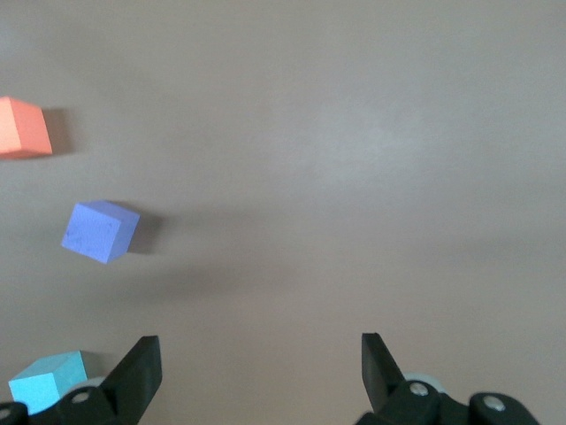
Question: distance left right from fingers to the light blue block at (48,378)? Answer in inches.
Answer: Maybe 11.5 inches left.

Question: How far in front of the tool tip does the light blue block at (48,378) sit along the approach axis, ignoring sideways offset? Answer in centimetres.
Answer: It's 25.5 centimetres.

